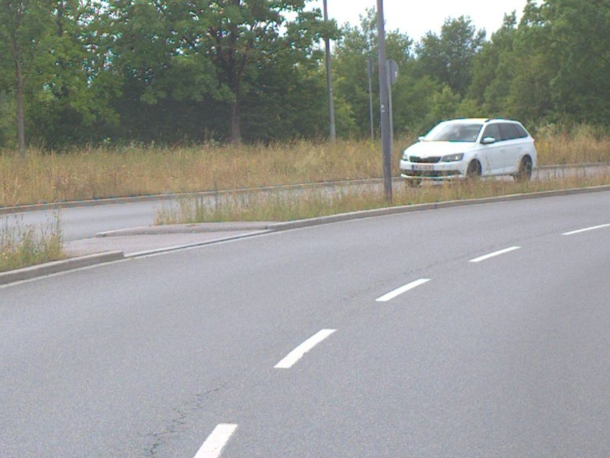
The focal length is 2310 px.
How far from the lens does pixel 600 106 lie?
76.0m

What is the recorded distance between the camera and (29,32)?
61732 millimetres

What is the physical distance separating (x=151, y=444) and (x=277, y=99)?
6060cm

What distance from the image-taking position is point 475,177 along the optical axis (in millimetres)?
44614

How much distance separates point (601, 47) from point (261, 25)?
39.5 feet

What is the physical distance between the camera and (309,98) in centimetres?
7260

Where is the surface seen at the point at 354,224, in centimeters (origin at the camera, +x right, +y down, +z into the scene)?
(72, -6, 3373)

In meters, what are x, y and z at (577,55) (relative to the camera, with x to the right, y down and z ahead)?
(9.08, -5.74, 77.46)

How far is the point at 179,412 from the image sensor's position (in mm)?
12937

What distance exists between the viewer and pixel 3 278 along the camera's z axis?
22.0m

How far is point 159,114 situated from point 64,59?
431cm

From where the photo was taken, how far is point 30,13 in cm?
5986

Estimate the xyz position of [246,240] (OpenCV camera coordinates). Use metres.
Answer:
(-0.77, 0.15, 30.17)

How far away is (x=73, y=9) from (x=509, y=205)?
22934 mm

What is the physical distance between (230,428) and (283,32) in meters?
59.1

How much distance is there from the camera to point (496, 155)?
51.2 m

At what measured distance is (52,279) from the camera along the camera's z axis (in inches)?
911

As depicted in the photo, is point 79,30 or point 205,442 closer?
point 205,442

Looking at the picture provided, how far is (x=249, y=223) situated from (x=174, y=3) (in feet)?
115
